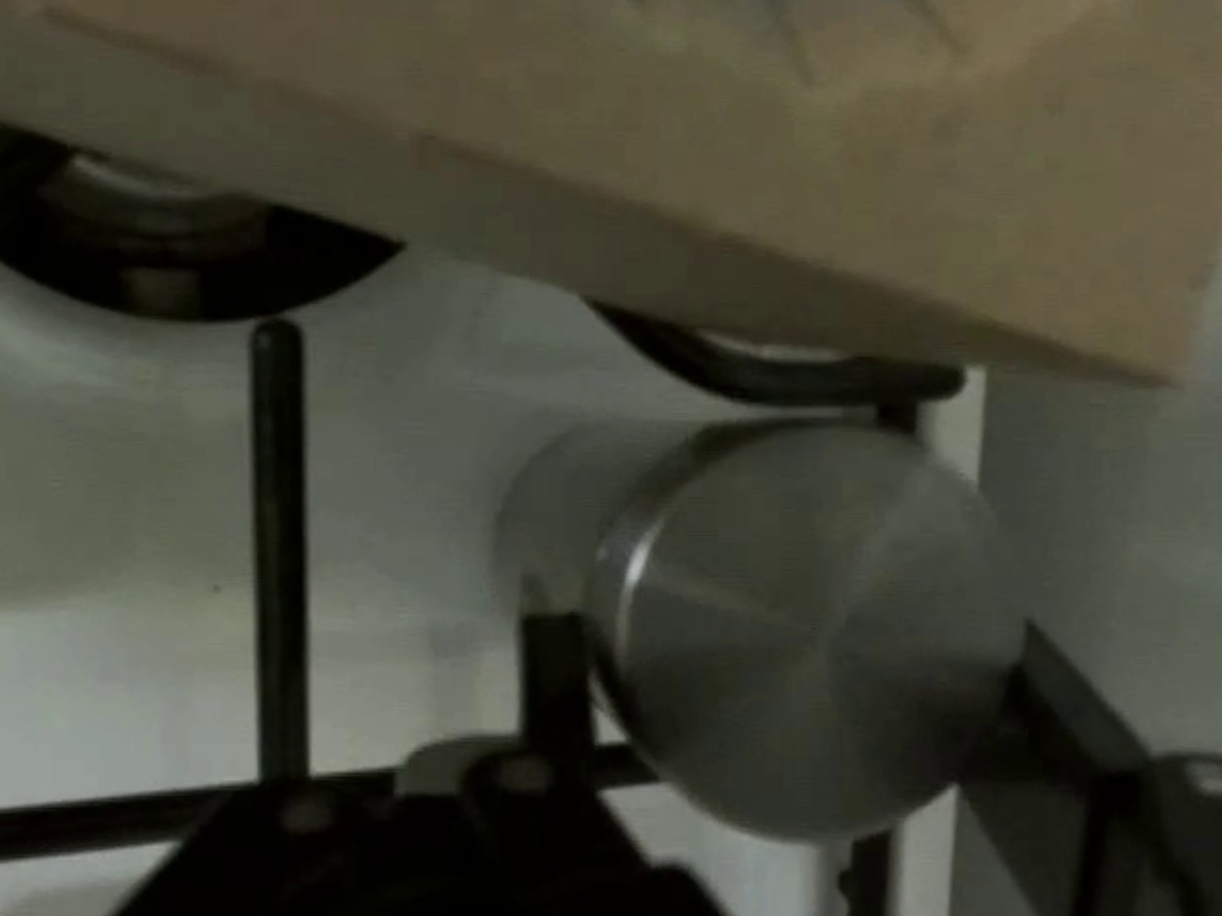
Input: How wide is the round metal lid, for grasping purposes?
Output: 1.8 in.
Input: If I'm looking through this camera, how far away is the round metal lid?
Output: 5.8 in.
